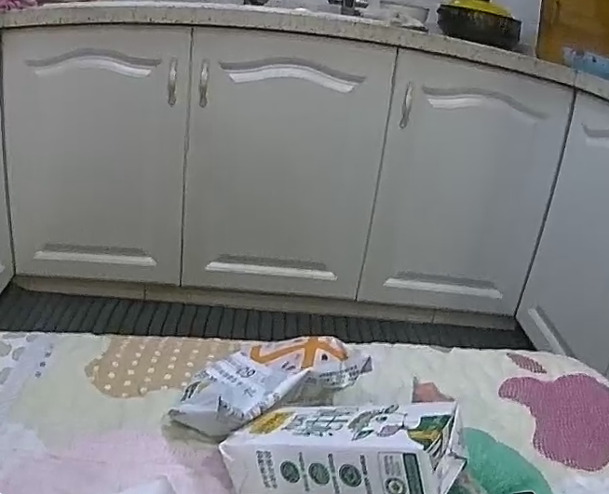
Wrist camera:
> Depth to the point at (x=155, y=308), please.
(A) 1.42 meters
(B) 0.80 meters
A
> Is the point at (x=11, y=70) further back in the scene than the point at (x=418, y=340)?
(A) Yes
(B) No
B
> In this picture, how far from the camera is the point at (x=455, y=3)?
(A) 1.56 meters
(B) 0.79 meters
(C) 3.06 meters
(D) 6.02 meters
A
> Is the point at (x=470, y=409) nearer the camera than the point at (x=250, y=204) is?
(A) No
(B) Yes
B
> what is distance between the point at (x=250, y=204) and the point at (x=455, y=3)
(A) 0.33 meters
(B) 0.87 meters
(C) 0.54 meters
B
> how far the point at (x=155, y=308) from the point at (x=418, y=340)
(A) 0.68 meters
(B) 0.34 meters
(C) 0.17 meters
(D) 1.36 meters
A
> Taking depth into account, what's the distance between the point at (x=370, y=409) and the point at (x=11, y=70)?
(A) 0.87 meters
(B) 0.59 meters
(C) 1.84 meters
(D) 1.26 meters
D
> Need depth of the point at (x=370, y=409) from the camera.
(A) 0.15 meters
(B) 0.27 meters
B
